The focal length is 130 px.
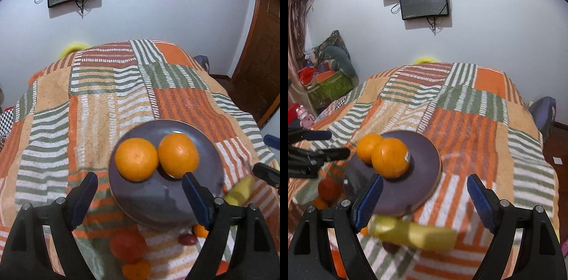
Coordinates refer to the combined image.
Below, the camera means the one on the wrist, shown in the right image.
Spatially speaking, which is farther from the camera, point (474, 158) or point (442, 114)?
point (442, 114)

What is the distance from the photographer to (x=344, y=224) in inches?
1.86

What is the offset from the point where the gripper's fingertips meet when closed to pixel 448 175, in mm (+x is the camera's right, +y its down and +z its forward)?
(37, 20, 94)

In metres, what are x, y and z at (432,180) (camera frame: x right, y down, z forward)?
(0.007, 0.064, 0.204)

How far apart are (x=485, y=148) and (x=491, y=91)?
0.767 ft

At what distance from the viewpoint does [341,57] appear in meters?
1.040

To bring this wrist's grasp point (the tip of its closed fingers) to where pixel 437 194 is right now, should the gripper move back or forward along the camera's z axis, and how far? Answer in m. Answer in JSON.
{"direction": "forward", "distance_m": 0.068}

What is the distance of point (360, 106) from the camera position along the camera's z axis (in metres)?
0.439

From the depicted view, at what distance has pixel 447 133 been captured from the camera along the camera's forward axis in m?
0.307

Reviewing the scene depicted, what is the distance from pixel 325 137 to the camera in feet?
0.631

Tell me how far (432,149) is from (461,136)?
8.7 cm

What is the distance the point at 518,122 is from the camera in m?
0.313

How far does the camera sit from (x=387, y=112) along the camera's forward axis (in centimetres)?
38.3

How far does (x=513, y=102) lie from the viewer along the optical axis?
36.6 centimetres

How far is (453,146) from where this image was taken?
10.46 inches

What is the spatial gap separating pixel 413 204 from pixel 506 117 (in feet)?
1.026

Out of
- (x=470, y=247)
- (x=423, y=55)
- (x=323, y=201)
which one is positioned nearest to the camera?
(x=470, y=247)

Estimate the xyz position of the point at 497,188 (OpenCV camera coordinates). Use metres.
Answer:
(0.116, 0.080, 0.189)

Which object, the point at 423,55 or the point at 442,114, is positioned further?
the point at 423,55

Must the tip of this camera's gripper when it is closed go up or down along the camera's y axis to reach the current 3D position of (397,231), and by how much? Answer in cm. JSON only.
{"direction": "down", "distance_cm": 7.2}

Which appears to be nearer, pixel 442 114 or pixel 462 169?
pixel 462 169

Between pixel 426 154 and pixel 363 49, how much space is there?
1.479m

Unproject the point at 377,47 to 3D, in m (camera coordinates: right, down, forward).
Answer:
(-0.511, -0.949, 1.054)

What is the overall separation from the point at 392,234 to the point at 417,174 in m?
0.116

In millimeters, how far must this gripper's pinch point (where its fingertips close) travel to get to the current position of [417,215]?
86

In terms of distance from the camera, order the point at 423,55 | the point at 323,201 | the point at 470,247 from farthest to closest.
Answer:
the point at 423,55, the point at 323,201, the point at 470,247

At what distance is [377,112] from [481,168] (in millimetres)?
337
